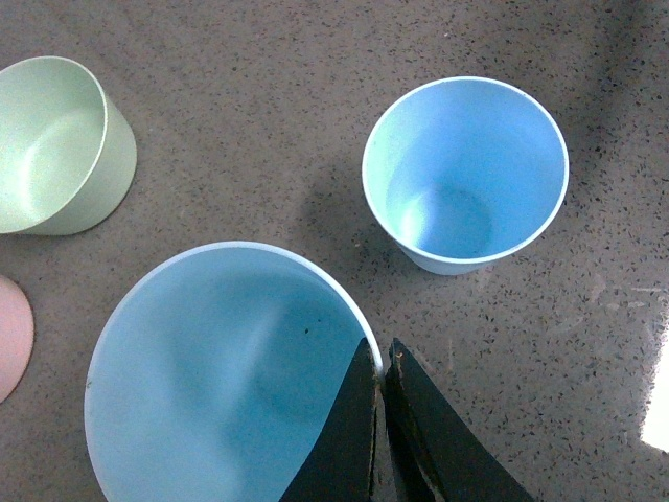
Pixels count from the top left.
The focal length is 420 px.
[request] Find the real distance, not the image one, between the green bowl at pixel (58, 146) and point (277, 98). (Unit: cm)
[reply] 17.4 cm
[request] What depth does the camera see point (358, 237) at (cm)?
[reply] 25.0 cm
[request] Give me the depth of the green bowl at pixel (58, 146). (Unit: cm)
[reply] 31.2 cm
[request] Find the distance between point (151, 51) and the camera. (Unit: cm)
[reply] 31.7 cm
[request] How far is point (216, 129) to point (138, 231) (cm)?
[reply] 8.8 cm
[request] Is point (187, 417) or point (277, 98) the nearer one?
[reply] point (187, 417)
